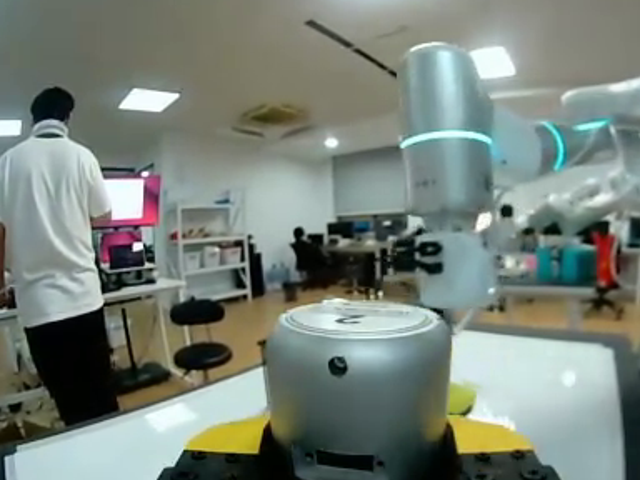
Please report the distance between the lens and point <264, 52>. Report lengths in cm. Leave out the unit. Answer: 283.7
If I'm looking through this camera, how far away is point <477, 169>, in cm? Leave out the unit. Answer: 31.9
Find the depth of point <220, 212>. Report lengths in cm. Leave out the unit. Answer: 532.0
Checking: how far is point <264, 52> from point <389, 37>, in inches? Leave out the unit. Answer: 43.1
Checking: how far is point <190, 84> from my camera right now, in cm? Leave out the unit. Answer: 332.8
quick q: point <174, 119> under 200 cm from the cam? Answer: No.
